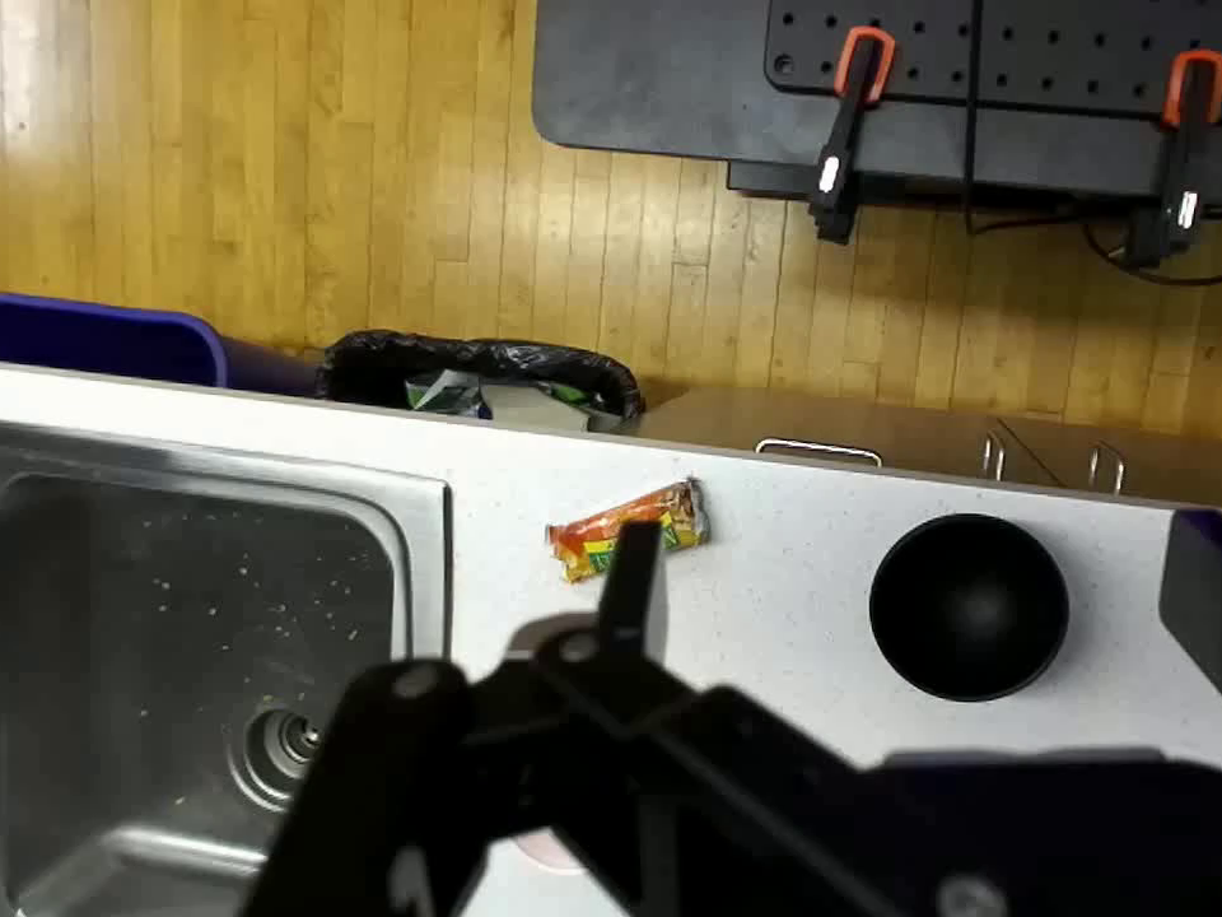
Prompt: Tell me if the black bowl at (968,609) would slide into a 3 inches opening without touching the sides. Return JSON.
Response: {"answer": false}

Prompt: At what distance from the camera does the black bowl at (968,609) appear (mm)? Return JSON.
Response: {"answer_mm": 644}

